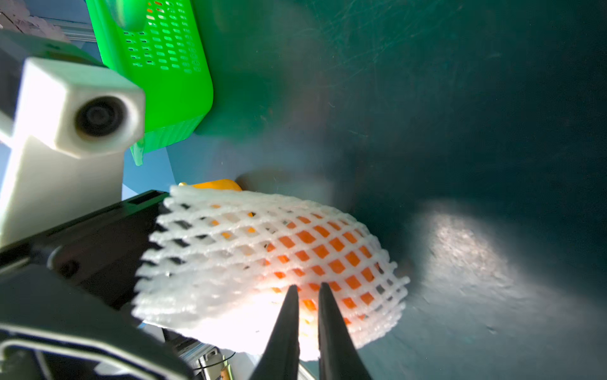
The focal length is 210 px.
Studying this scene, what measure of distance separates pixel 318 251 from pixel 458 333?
8.8cm

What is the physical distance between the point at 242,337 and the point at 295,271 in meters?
0.041

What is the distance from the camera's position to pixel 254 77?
0.206 metres

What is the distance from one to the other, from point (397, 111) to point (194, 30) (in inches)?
11.07

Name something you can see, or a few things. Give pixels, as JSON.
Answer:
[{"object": "mesh", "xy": [262, 256]}]

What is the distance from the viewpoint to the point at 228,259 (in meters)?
0.102

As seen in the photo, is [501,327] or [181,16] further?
[181,16]

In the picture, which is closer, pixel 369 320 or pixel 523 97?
pixel 523 97

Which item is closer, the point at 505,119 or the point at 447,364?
the point at 505,119

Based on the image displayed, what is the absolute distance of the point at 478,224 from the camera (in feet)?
0.314

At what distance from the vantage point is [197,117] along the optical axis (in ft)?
0.957

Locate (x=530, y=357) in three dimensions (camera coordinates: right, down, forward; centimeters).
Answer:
(9.9, 7.3, 9.3)

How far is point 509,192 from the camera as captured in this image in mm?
86

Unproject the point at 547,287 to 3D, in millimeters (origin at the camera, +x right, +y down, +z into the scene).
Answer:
(96, 40, 84)

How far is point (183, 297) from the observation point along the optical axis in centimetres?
10.1

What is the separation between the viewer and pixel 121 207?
0.127m

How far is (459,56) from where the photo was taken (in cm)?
8.8

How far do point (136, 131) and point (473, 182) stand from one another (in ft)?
0.542
